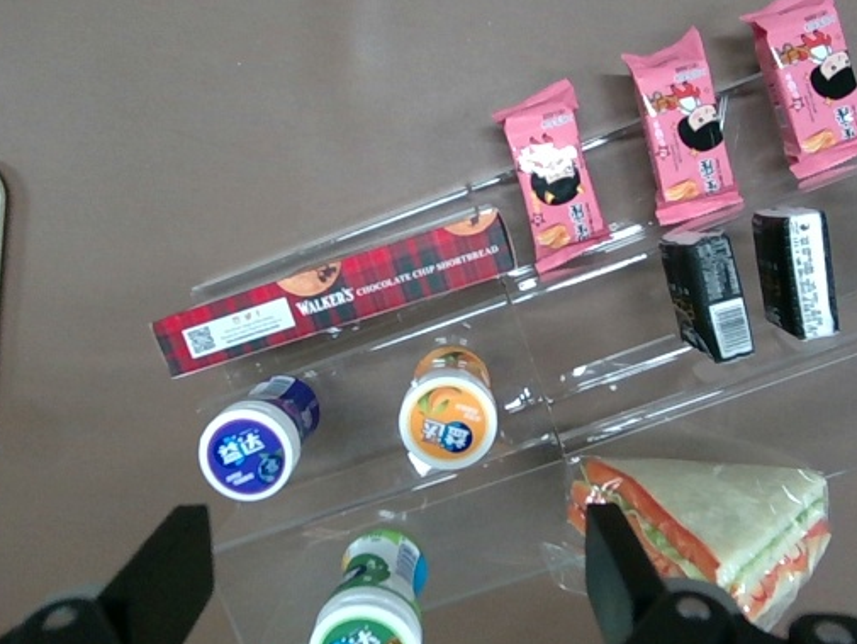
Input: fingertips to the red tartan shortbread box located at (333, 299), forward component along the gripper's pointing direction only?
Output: 0.263 meters
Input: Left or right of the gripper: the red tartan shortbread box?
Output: left
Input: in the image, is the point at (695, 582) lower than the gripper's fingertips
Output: yep
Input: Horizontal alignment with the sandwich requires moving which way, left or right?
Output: right
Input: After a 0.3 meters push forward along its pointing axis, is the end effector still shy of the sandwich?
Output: nope
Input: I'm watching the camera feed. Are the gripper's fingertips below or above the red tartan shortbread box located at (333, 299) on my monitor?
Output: below
